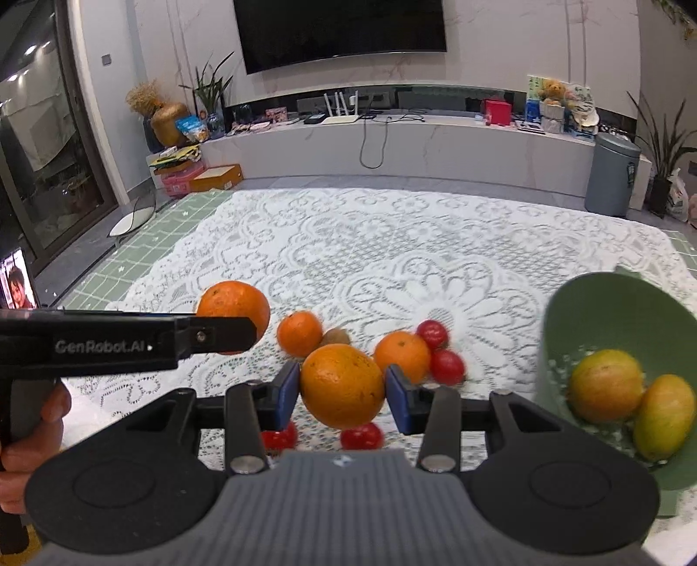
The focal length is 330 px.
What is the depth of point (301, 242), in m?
0.469
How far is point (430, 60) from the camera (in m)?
1.419
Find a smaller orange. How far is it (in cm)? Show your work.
Pixel: (299, 335)
Opposite edges: (282, 349), (317, 318)
Span in the image = √((317 − 282)² + (349 − 318)²) = 47 px
Actual span ≈ 4.3 cm
Distance from the camera = focal length × actual span / span in the image = 330 × 4.3 / 47 = 30.2 cm
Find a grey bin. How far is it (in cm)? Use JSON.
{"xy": [608, 191], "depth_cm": 110.9}
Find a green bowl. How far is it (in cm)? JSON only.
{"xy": [596, 311], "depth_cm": 22.8}
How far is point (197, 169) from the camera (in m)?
1.983
